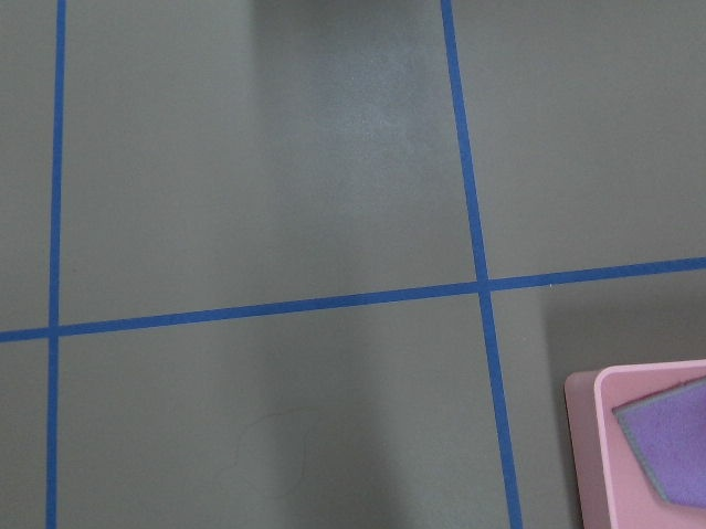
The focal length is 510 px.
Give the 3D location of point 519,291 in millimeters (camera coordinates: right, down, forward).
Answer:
(145, 23, 445)

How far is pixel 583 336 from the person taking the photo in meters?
0.433

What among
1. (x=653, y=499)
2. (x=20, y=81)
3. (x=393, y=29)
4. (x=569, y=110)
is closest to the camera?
(x=653, y=499)

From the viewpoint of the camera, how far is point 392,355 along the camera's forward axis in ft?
1.464

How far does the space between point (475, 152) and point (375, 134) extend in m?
0.095

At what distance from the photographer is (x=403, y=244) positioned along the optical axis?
463 millimetres

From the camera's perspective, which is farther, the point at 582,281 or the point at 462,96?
the point at 462,96

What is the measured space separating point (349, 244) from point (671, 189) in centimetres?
28.6

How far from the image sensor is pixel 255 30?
1.691 ft

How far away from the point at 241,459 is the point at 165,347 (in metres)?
0.123

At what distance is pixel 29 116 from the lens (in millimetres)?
528

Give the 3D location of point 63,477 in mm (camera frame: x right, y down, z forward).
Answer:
(-262, 193, 462)

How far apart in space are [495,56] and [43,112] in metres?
0.458

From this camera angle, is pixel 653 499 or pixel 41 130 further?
pixel 41 130

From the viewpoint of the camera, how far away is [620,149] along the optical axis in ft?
1.494

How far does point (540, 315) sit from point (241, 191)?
0.970 feet

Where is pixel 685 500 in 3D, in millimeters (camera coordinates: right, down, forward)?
(255, 181, 388)

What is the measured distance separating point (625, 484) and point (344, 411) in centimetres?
23.5

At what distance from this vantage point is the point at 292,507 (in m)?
0.433

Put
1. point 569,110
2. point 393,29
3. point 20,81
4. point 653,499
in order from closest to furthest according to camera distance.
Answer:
point 653,499 < point 569,110 < point 393,29 < point 20,81

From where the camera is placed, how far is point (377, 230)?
0.468 meters

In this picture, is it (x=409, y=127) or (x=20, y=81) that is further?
(x=20, y=81)

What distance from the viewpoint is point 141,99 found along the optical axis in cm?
51.6
